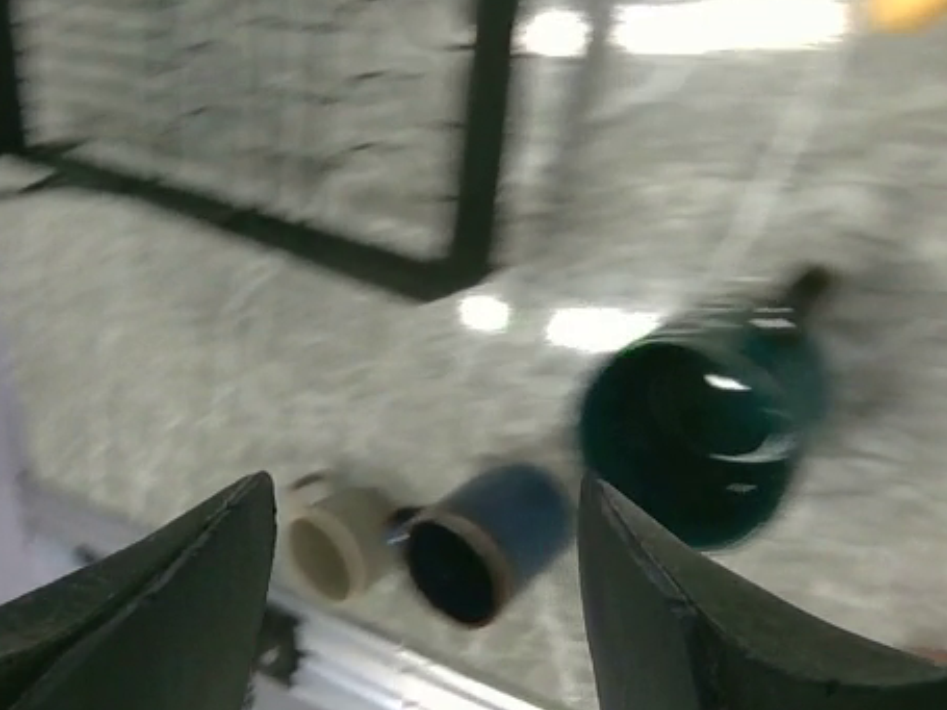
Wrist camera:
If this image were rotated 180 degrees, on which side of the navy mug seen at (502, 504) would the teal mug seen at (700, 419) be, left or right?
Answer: left
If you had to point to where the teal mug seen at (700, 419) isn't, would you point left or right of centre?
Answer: left
